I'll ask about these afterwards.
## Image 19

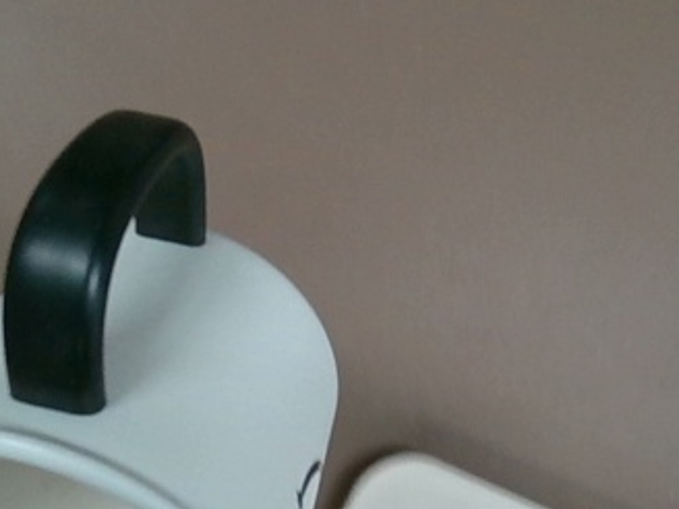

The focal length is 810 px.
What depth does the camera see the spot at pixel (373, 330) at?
438 mm
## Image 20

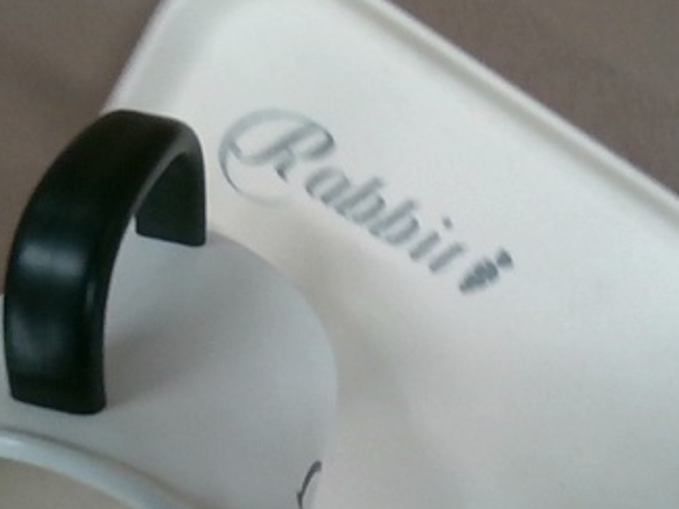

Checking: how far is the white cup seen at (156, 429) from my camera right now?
132 mm
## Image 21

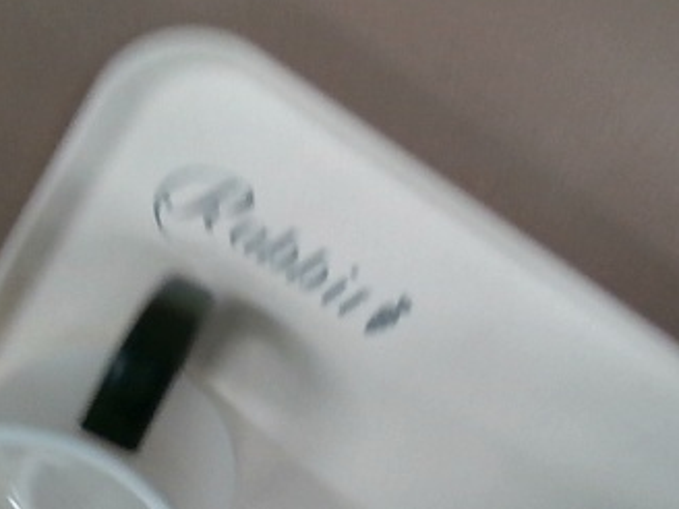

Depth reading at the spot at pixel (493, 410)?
262 mm
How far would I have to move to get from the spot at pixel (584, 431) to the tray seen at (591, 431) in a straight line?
2 mm
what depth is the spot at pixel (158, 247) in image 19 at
165 mm
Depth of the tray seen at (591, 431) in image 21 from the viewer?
264 mm
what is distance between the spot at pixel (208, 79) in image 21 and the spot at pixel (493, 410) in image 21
138 mm
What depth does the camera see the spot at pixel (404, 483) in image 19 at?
438 mm
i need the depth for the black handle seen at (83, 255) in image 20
116 mm
